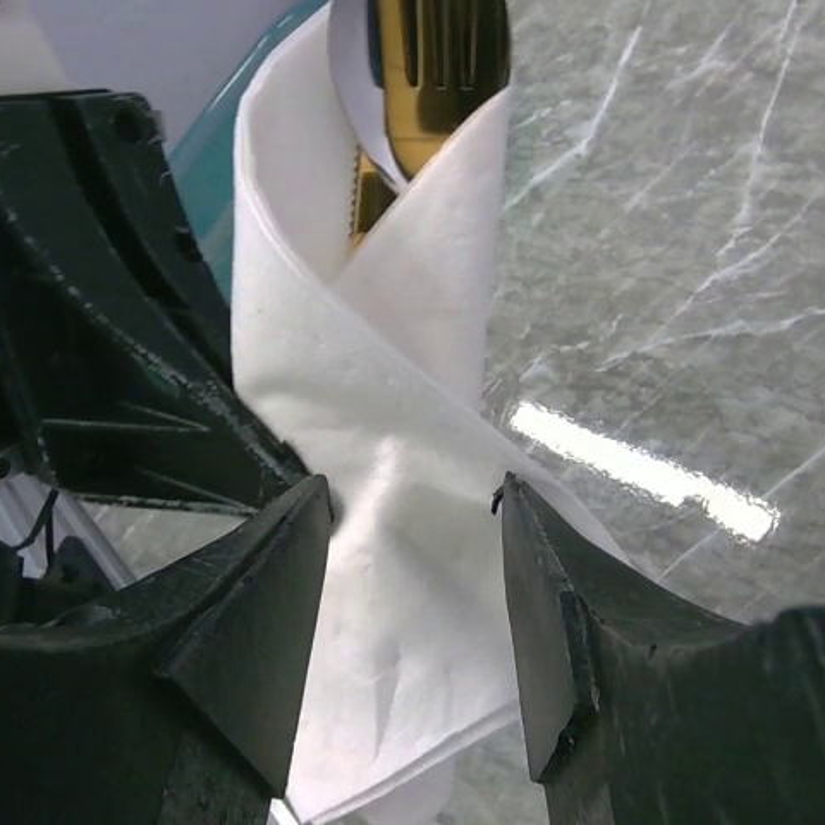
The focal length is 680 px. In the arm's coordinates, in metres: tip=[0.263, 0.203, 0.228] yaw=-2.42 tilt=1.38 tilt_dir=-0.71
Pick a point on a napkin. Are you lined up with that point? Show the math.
Napkin: pixel (356, 348)
Spot straight below the gripper: (422, 497)
Gap right in the image ≈ 0.003 m
Gap up in the image ≈ 0.024 m
Image right, in the arm's axes = (cos(yaw), sin(yaw)) = (cos(-2.42), sin(-2.42)) = (-0.751, -0.661)
Image up, in the arm's axes = (-sin(yaw), cos(yaw)) = (0.661, -0.751)
Move = gap right × image right + gap up × image up = 0.003 × (-0.751, -0.661) + 0.024 × (0.661, -0.751) = (0.014, -0.020) m
Goal = tip + move = (0.263, 0.203) + (0.014, -0.020) = (0.277, 0.183) m
Distance to move = √(0.014² + (-0.020)²) = 0.024 m
Lined up (within 0.02 m)? 0.024 ≥ 0.02, so no
